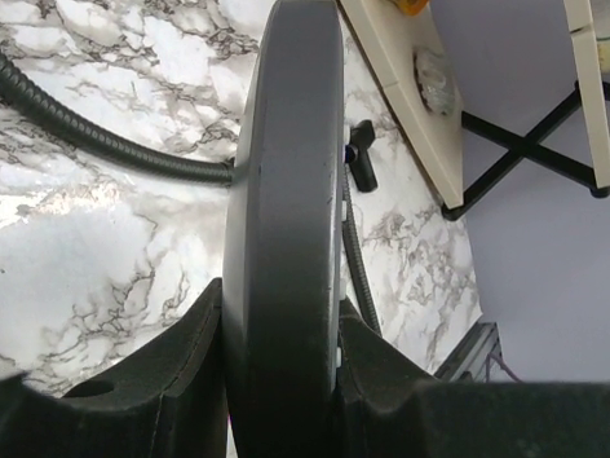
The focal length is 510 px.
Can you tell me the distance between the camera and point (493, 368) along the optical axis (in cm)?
89.8

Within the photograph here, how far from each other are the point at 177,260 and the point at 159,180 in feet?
0.16

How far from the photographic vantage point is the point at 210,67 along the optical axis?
1.169 feet

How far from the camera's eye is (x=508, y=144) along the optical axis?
2.627ft

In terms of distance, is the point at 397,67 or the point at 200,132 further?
the point at 397,67

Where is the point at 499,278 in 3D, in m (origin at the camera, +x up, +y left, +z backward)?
(-0.092, -0.359, -0.934)

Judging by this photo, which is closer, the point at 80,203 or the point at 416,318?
the point at 80,203

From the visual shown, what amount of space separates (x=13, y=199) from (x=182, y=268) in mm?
108

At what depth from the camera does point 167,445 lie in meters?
0.07

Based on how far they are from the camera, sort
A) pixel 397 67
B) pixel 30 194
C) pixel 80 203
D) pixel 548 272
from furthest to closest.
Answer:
pixel 548 272
pixel 397 67
pixel 80 203
pixel 30 194

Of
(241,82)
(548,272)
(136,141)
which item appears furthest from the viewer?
(548,272)

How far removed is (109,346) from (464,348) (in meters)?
0.65

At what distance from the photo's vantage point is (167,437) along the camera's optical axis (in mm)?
64

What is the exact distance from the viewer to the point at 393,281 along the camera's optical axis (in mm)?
585

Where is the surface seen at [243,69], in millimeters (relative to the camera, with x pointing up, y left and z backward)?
(123, 47, -391)

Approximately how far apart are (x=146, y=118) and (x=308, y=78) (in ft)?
0.81

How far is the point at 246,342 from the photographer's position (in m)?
0.07

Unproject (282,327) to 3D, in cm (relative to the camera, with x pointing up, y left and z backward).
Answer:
(-1.4, 0.3, -7.1)

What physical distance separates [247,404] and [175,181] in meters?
0.26

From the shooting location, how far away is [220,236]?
13.52 inches

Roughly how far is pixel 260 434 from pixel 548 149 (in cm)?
78.1

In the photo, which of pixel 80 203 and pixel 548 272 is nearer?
pixel 80 203

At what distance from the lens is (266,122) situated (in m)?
0.07
